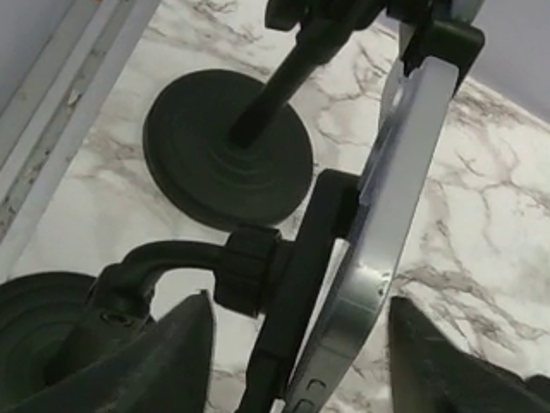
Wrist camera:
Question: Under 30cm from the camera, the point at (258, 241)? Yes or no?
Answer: Yes

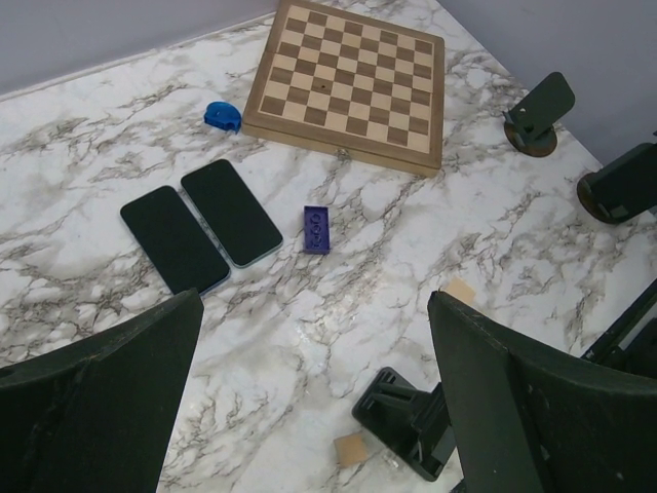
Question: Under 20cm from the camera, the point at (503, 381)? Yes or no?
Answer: Yes

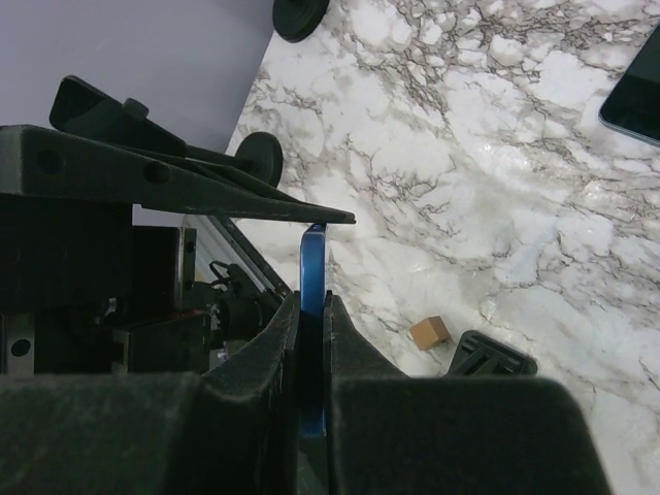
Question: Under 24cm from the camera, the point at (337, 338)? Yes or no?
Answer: Yes

